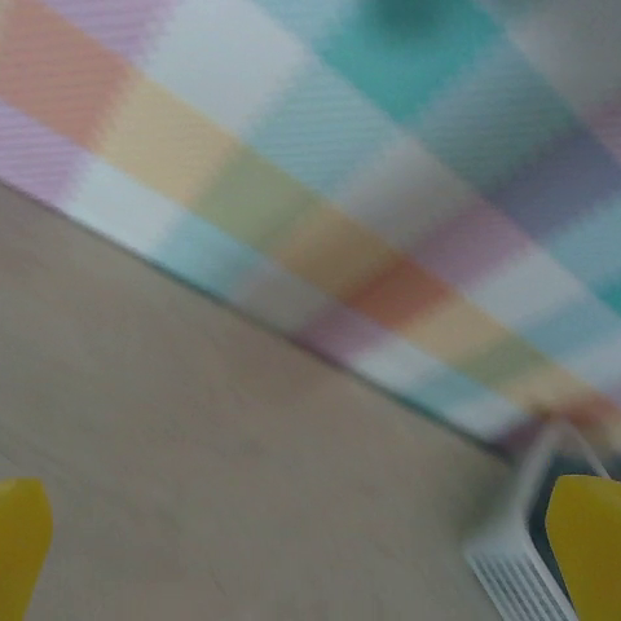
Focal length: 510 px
| depth to the fabric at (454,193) | 0.415 meters. |
| the fabric left-right offset relative to the gripper | Right: 0.132 meters. |
